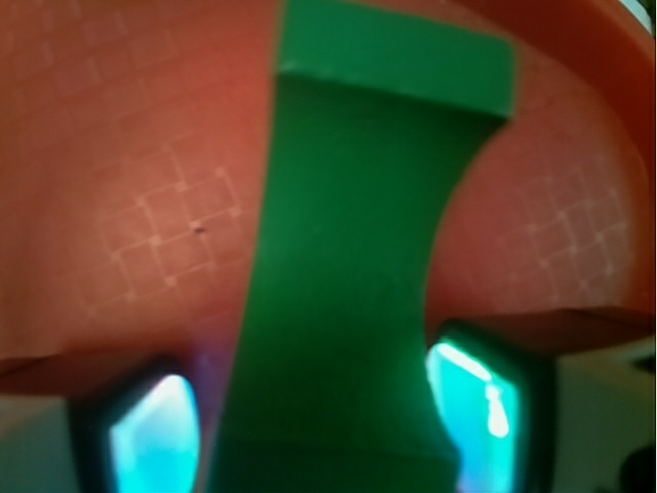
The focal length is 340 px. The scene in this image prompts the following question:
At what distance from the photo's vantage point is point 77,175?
65mm

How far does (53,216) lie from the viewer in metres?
0.065

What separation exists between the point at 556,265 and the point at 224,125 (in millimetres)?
81

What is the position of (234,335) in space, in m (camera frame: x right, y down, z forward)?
(-0.015, 0.017, 0.067)

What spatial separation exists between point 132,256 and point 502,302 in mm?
79

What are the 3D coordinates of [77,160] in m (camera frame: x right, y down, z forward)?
(-0.047, -0.018, 0.065)

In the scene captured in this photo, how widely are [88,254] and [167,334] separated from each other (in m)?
0.023

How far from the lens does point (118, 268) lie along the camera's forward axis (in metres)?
0.066

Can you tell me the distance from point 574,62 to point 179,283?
0.105m

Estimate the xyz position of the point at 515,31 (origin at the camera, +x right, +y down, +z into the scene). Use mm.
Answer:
(48, -51, 74)

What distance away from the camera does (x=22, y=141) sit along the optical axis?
64 mm

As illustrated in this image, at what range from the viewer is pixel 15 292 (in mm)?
64

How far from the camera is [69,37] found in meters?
0.065

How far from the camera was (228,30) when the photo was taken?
2.68 inches

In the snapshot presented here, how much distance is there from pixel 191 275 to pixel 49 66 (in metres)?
0.053

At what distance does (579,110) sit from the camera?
3.02 inches

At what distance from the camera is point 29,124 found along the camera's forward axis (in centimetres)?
6.4

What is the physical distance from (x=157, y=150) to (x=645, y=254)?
12.0 cm
